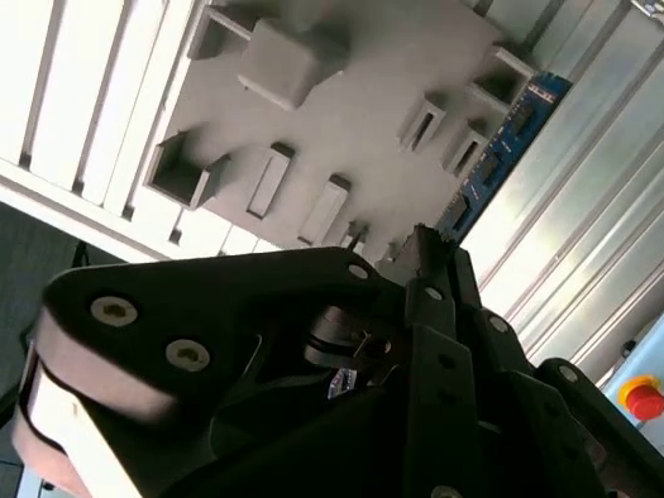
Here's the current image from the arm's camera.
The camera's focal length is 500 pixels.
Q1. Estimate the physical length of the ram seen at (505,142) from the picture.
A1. 6cm

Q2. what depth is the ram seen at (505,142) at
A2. 16cm

